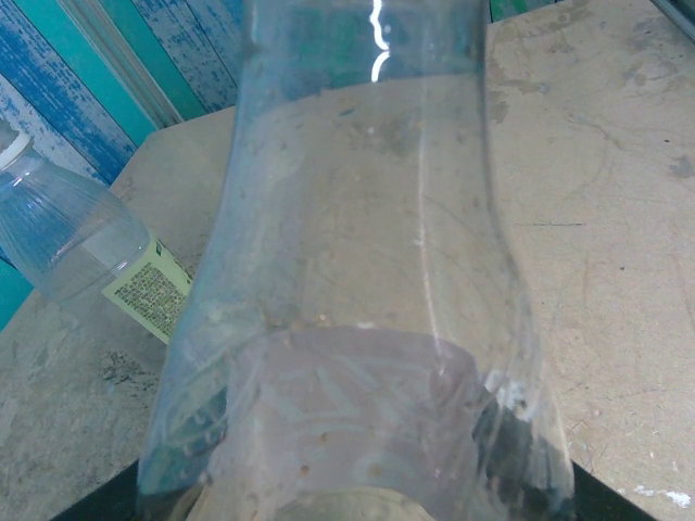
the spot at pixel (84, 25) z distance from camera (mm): 632
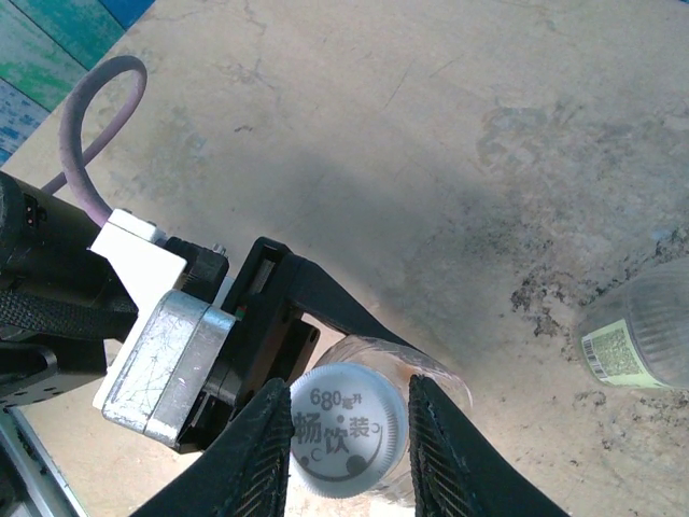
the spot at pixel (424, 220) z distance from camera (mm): 382
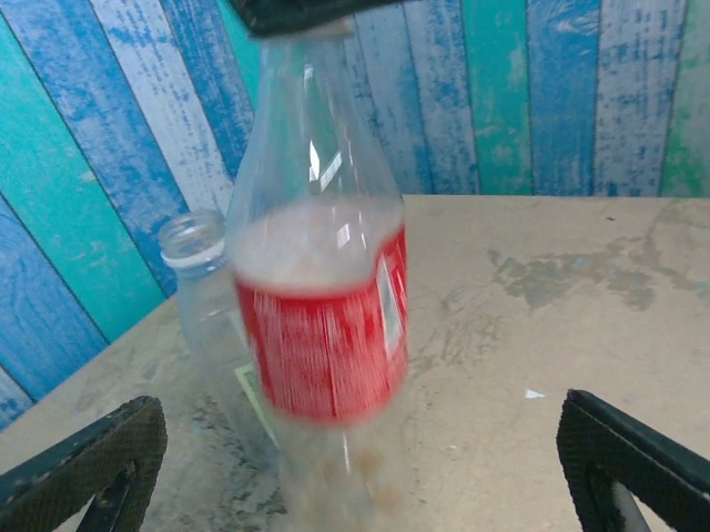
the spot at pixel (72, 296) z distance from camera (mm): 500
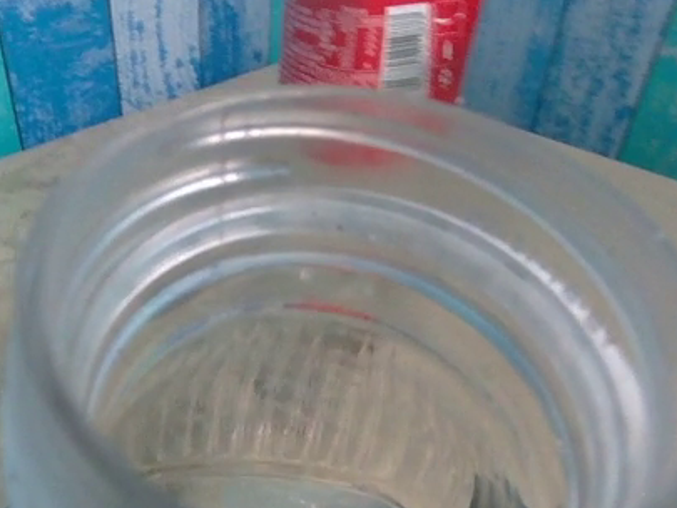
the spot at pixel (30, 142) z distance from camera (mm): 485
